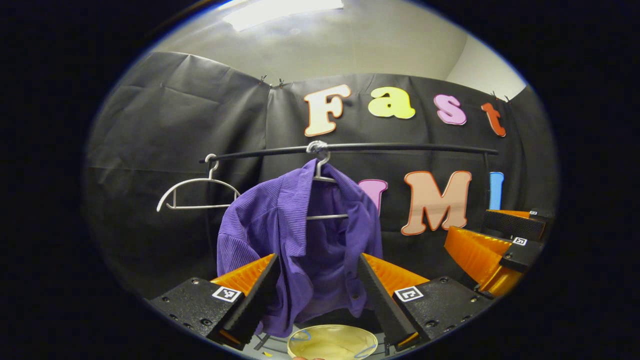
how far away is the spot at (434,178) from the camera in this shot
53.9 cm
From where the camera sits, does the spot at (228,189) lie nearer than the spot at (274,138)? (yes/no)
Yes
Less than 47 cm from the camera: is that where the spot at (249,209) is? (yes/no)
Yes
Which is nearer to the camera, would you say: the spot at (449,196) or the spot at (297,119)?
The spot at (449,196)
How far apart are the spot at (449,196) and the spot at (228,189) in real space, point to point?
97.2 cm
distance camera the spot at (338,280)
36.8 cm
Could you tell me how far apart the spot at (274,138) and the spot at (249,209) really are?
69.3 cm
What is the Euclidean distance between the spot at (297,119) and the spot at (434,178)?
76.4 cm
